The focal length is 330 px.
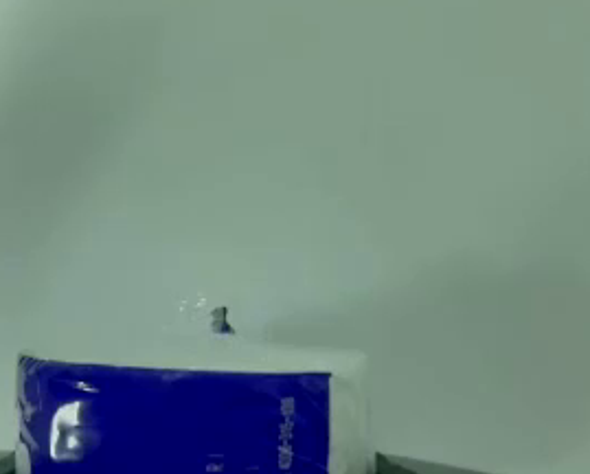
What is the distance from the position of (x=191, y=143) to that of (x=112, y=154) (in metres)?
0.041

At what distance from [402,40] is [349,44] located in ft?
0.081

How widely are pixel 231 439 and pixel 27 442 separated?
49mm

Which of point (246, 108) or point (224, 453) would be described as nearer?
point (224, 453)

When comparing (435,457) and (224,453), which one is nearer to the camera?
(224,453)

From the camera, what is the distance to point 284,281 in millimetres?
151

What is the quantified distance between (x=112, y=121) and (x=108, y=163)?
2.1cm

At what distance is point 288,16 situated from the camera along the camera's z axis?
14.8cm

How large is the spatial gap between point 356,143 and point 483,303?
9.4 centimetres

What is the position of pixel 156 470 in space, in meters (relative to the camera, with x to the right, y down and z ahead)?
(-0.028, 0.051, 0.056)

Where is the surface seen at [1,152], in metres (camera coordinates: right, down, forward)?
(-0.164, -0.057, 0.143)

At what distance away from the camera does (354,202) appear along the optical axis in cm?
15.1

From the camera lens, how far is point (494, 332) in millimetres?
154

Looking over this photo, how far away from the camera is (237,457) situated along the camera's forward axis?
0.063m

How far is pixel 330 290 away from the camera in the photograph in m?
0.151

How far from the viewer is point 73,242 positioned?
0.146m

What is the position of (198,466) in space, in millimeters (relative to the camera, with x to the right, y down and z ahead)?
(-19, 50, 60)

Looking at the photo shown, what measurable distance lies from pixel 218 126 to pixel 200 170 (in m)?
0.022

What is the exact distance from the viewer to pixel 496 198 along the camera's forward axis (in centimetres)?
15.2

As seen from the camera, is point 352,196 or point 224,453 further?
point 352,196

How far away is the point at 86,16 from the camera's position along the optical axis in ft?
0.475
